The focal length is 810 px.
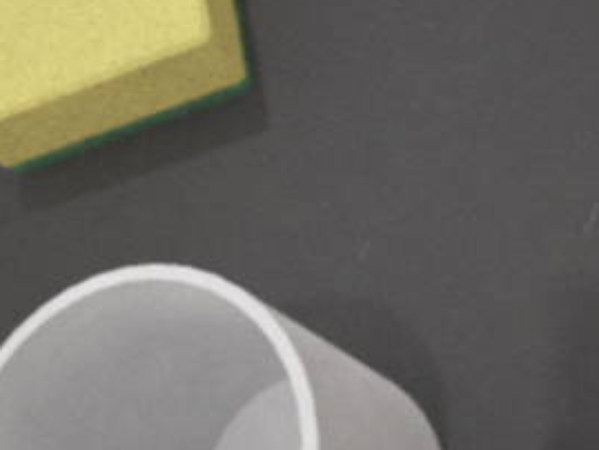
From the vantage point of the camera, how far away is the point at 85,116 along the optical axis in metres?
0.329

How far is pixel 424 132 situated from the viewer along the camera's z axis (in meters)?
0.292

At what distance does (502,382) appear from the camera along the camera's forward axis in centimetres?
24.7

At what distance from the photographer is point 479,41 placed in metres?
0.296

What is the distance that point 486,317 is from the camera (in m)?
0.257

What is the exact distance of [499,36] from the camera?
0.963ft
